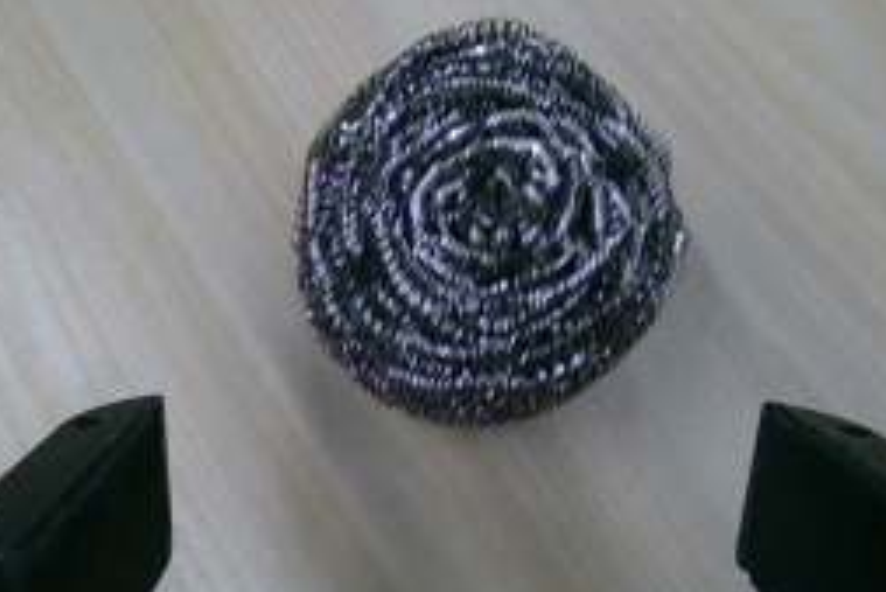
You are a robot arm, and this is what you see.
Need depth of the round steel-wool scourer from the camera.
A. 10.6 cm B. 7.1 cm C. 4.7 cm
A. 10.6 cm
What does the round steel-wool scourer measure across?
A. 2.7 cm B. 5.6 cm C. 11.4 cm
B. 5.6 cm
